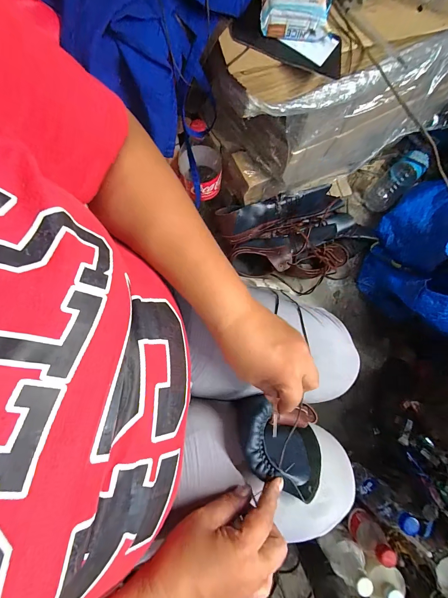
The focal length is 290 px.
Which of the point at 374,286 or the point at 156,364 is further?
the point at 374,286

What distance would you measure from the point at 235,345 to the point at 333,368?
15.0cm

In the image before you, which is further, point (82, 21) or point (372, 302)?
point (372, 302)

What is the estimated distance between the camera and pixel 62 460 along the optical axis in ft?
0.46

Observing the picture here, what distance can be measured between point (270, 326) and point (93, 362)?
17.3cm

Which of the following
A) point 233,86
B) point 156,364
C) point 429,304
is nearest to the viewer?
point 156,364

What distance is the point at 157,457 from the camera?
0.719ft

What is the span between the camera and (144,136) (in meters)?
0.27

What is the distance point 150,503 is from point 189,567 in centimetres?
7.5

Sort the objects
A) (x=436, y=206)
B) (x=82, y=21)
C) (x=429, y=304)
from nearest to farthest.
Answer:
1. (x=82, y=21)
2. (x=429, y=304)
3. (x=436, y=206)

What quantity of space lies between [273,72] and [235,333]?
0.35 meters

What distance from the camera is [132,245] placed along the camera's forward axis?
0.893 feet

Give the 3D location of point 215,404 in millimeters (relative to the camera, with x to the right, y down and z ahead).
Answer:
(-11, 141, 392)

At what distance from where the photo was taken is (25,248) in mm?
137

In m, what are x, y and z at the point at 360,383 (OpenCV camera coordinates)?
(0.357, 0.221, 0.769)

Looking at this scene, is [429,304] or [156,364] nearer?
[156,364]

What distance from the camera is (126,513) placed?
200 mm

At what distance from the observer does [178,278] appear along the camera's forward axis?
0.887ft

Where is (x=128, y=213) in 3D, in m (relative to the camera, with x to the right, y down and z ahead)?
(-0.086, -0.076, 0.264)

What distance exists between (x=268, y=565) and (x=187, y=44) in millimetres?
592

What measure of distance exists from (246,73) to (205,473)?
48.8 centimetres

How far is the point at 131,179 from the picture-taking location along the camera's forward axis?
0.26 m

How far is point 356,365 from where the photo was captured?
37.8 centimetres
